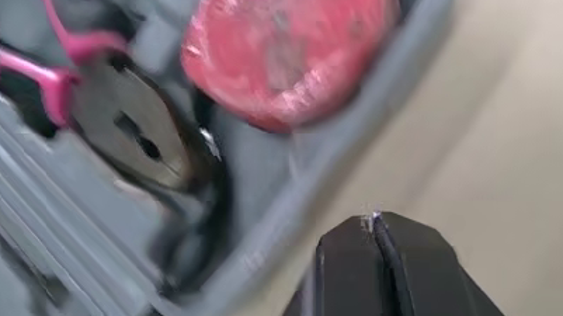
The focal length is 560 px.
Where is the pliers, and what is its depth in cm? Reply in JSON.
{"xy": [121, 114], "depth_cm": 16.8}
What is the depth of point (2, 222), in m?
0.183
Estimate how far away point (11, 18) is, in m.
0.204
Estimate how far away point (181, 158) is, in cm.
15.7
